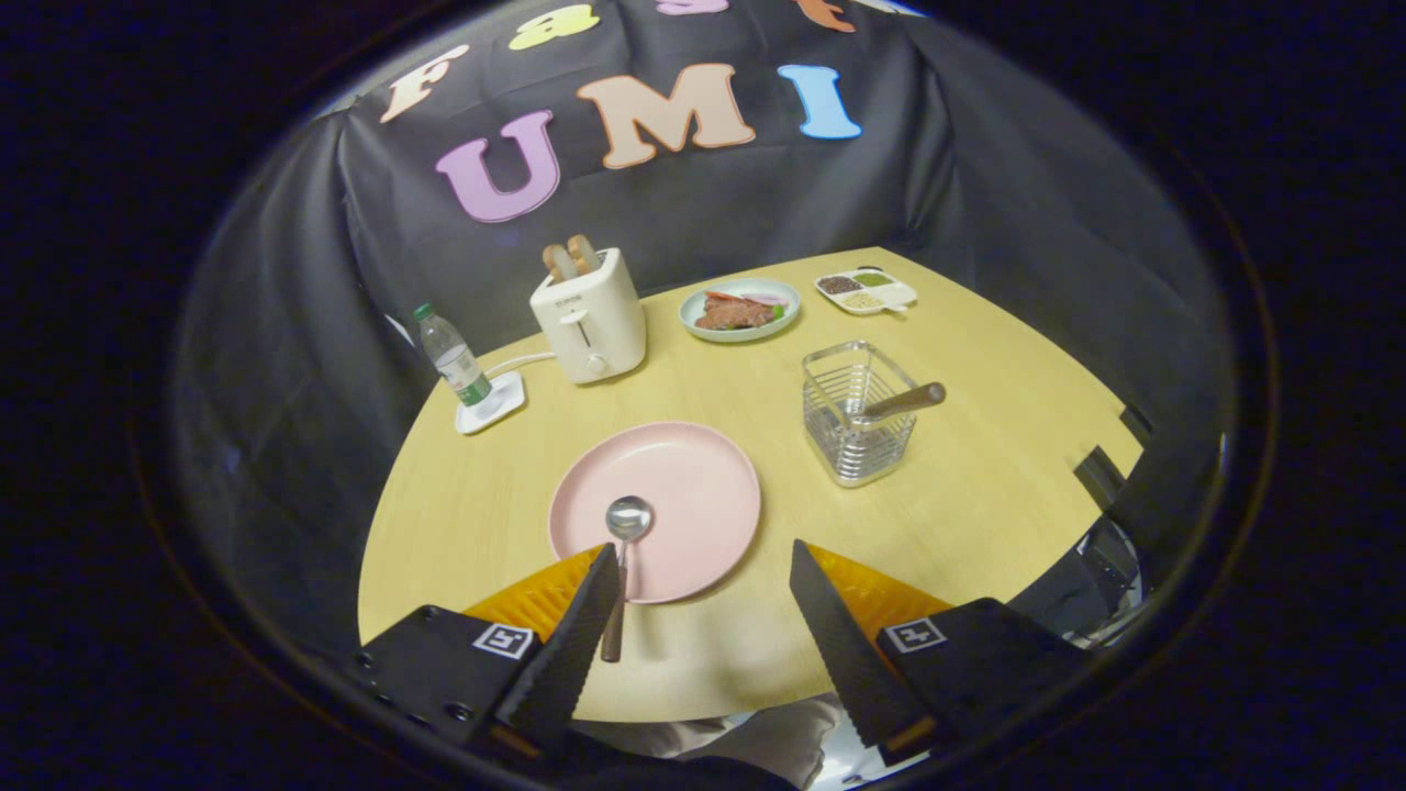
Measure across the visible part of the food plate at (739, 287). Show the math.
True size ≈ 20.9 cm
Edges: (680, 320), (799, 300)
Size in the image = sqrt((799 - 680)^2 + (320 - 300)^2) = 121 px
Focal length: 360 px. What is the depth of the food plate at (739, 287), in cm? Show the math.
Distance = focal length * true size / size in the image = 360 * 20.9 / 121 = 62.2 cm
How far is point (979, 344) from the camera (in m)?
0.425
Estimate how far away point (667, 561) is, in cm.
28.6
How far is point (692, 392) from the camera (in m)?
0.468
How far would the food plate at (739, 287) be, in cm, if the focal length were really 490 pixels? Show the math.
Distance = focal length * true size / size in the image = 490 * 20.9 / 121 = 84.6 cm
